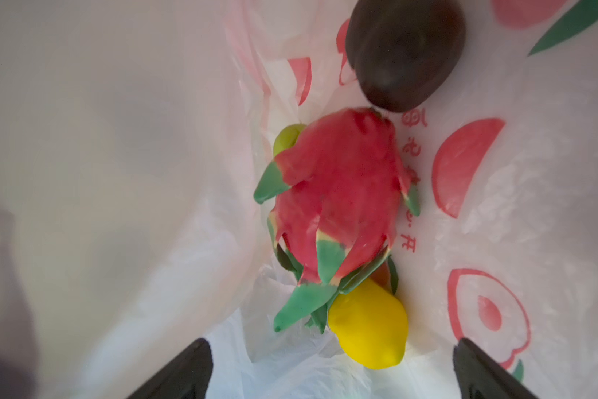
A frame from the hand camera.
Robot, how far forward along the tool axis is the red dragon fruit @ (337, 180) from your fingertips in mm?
The red dragon fruit @ (337, 180): 76 mm.

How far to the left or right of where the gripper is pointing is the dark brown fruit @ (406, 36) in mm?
37 mm right, roughly.

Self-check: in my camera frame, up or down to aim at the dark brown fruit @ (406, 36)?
Shift up.

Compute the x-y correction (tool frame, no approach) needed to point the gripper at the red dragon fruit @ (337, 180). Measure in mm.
Just 5 mm right and 40 mm up.

